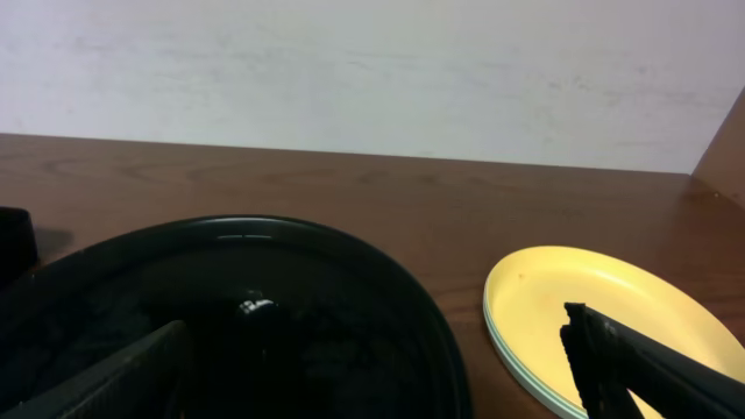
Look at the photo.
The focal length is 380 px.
For the fingertips to be even with the round black tray located at x=355, y=359, the arm must advance 13.8 cm.
Lining up the fingers on the round black tray located at x=355, y=359 means moving them 1.1 cm to the left and 14.9 cm down.
The remaining forward travel before the fingers are even with the yellow plate located at x=544, y=277 is 23.6 cm.
The sideways correction needed to align the end effector with the yellow plate located at x=544, y=277 is 17.0 cm to the right.
